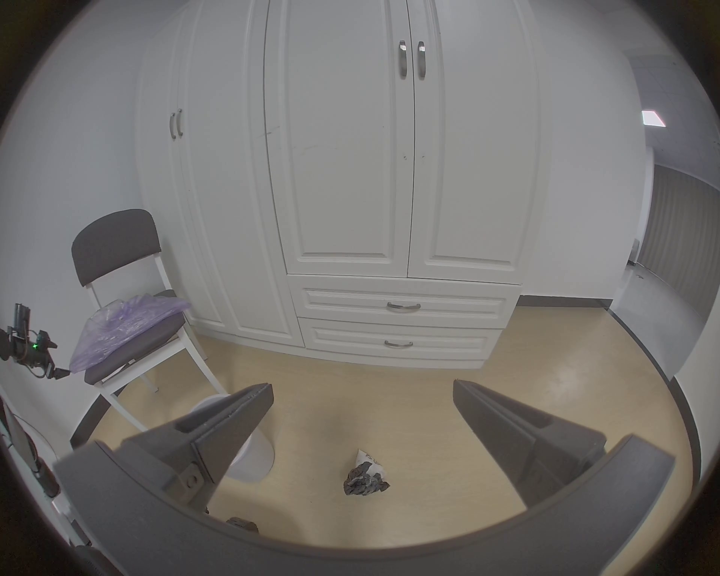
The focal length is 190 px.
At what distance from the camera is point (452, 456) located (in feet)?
1.532

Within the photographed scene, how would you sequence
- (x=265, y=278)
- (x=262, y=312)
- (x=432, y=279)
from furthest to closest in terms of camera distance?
(x=262, y=312) > (x=265, y=278) > (x=432, y=279)

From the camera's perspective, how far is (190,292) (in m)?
0.783

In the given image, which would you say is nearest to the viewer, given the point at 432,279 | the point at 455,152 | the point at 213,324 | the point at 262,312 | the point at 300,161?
the point at 455,152

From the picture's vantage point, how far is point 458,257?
20.69 inches

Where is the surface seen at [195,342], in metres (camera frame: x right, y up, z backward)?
(-0.818, -0.267, -0.763)

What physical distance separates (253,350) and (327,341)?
45.0cm

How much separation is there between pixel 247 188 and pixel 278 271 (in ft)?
0.952

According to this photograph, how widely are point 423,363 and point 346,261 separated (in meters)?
0.543

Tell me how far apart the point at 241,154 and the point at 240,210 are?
175mm

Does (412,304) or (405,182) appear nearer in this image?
(405,182)

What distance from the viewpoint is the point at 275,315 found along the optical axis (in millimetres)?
749

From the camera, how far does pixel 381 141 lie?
1.324ft

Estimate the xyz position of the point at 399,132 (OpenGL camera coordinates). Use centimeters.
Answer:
(9.6, 38.0, -38.5)

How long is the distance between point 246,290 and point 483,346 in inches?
38.30

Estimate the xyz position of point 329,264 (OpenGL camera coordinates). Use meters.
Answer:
(-0.094, 0.076, -0.593)

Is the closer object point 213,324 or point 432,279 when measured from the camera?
point 432,279

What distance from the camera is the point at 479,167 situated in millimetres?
391

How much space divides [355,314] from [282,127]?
62.0cm

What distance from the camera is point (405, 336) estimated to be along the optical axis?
69.7 centimetres

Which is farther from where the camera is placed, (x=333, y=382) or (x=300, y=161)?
(x=333, y=382)

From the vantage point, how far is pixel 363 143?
0.412m

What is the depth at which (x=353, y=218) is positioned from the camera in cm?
51.4
